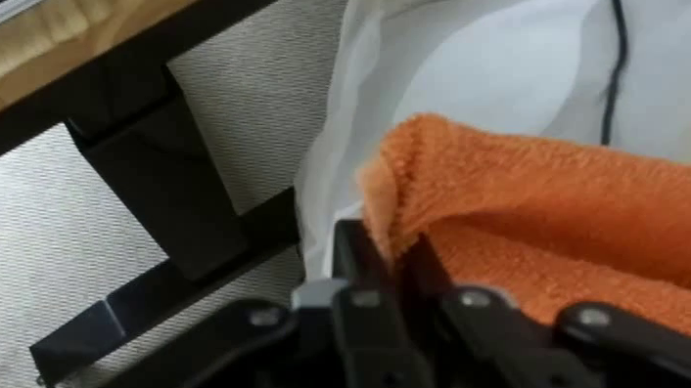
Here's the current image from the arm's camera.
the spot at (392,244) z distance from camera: 0.16 m.
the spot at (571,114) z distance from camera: 0.48 m.
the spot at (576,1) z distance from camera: 0.52 m.
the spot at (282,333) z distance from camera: 0.12 m.
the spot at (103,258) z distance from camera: 1.18 m.
